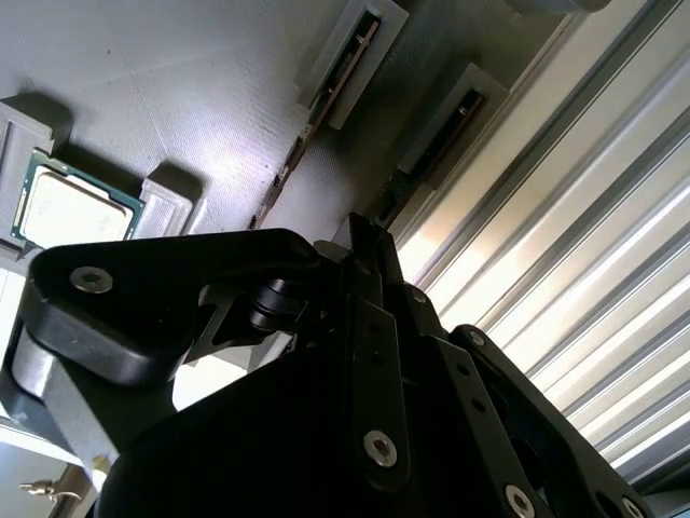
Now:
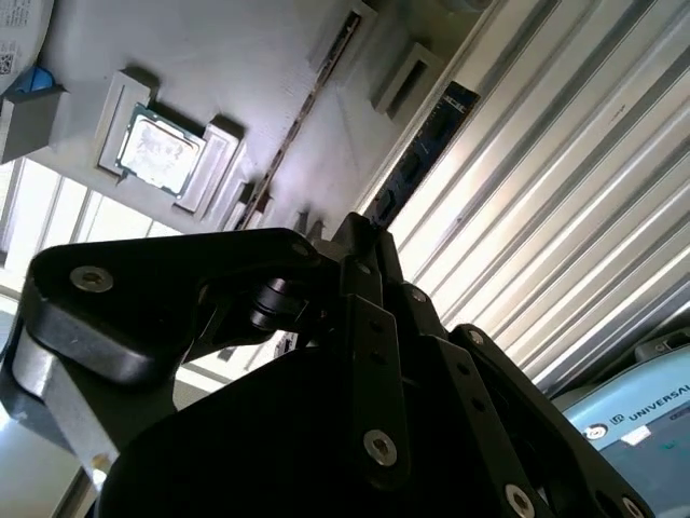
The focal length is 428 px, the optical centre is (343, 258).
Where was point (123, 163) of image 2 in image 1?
[23, 233]
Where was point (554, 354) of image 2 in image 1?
[617, 457]
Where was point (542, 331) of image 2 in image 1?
[604, 432]
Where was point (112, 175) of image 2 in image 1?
[10, 247]
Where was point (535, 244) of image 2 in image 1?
[606, 331]
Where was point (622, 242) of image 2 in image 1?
out of view
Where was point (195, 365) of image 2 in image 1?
hidden
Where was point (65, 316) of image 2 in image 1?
on the gripper
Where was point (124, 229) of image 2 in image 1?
hidden
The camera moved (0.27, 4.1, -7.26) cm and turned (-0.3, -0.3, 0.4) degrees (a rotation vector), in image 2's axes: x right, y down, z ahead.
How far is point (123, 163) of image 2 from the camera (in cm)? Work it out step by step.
Match in image 1: (23, 233)
Lens distortion: small
Corrected for the turn = (23, 233) rotated by (0.3, 0.3, -0.4) degrees = (26, 233)
Shift in x = 26 − 123 = -97 px
Pixels from centre = 26 − 343 = -317 px
Depth = (focal length × move right − pixels from centre × move ahead) ÷ shift = (428 × 0.27 − (-317) × (-7.26)) ÷ (-97) = (115.56 − 2301.42) ÷ (-97) = -2185.86 ÷ (-97) = 22.5 cm
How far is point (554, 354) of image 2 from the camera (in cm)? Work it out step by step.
Match in image 1: (617, 457)
Lens distortion: small
Corrected for the turn = (617, 457) rotated by (0.3, 0.3, -0.4) degrees = (621, 453)
Shift in y = 453 − 354 = 99 px
Pixels from centre = 453 − 258 = 195 px
Depth = (focal length × move down − pixels from centre × move ahead) ÷ shift = (428 × 4.1 − 195 × (-7.26)) ÷ 99 = (1754.8 − (-1415.7)) ÷ 99 = 3170.5 ÷ 99 = 32.0 cm
